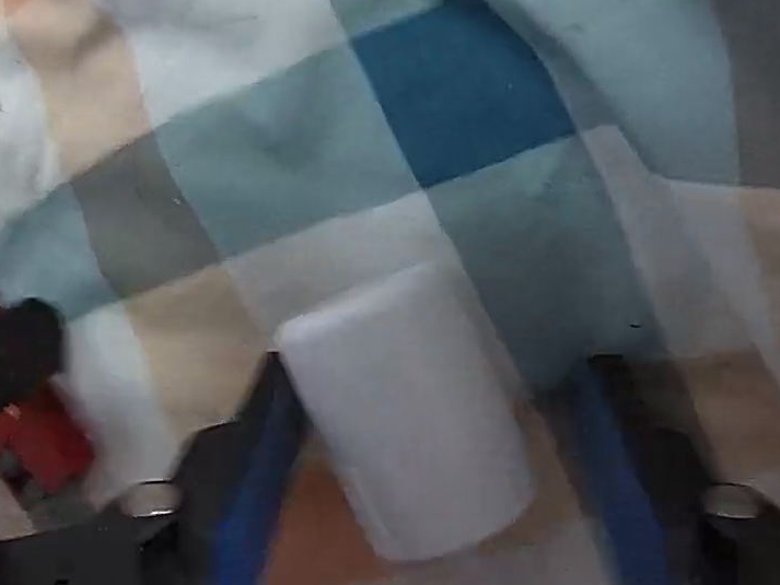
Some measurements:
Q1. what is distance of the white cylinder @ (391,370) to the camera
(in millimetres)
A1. 94 millimeters

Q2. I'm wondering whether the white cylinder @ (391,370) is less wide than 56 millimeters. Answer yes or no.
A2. Yes

